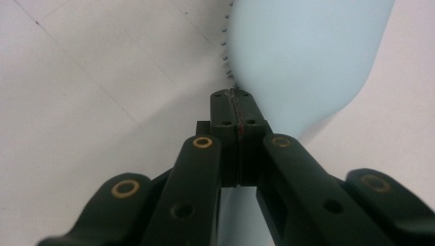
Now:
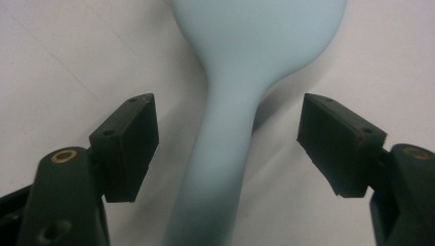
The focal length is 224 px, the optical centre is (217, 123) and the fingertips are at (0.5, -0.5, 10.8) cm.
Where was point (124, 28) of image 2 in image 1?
[167, 61]
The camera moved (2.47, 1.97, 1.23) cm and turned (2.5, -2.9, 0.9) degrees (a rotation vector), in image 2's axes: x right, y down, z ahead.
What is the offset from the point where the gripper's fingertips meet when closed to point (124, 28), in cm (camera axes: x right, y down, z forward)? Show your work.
Same point in image 1: (167, 61)
Lens distortion: small
With the camera's turn undone = (167, 61) rotated by (-2.5, 2.9, -0.9) degrees = (178, 73)
Shift in x = 178 - 124 = 54 px
Pixels from centre = 178 - 217 = -39 px
Depth = (focal length * move right - pixels from centre * move ahead) / shift = (224 * 2.47 - (-39) * 1.23) / 54 = (553.28 - (-47.97)) / 54 = 601.25 / 54 = 11.1 cm
Right of the camera = (x - centre x) * depth / focal length = (124 - 217) * 11.1 / 224 = -4.6 cm
Down from the camera = (y - centre y) * depth / focal length = (28 - 123) * 11.1 / 224 = -4.7 cm
From the fingertips = (right, down, depth) - fingertips = (-4.6, -4.7, 11.1) - (0.5, -0.5, 10.8) = (-5.1, -4.2, 0.3) cm
If I closed now, would that point be between the fingertips? no
